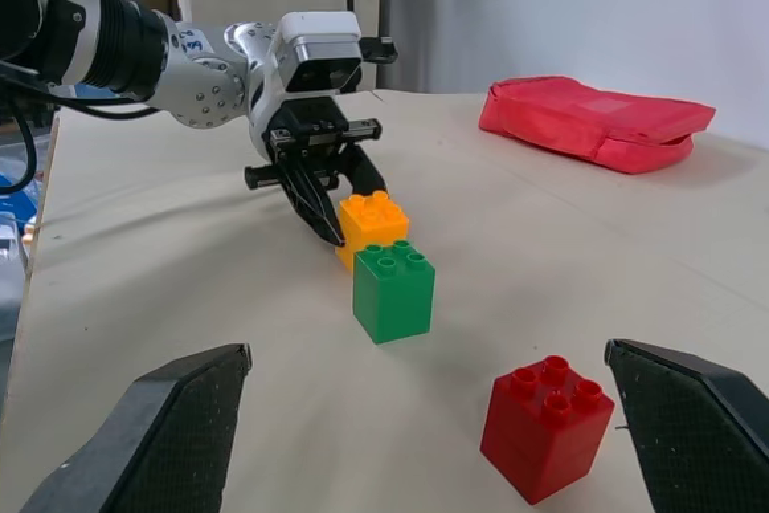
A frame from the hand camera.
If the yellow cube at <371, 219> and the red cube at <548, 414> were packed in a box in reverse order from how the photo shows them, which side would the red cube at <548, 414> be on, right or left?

left

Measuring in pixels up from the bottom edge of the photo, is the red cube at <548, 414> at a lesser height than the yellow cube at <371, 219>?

yes

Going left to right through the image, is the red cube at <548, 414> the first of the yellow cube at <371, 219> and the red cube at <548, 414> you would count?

no

